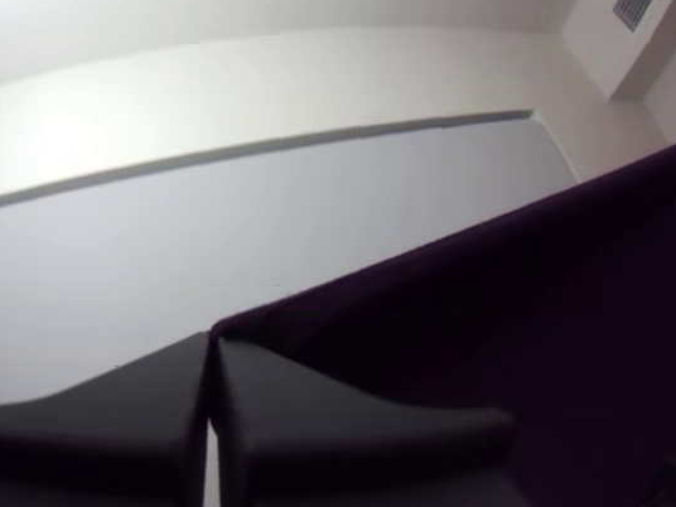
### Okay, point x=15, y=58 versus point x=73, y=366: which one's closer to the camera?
point x=73, y=366

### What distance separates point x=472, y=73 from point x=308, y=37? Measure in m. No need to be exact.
about 0.51 metres

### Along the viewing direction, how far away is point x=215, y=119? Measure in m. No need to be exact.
about 1.00 metres

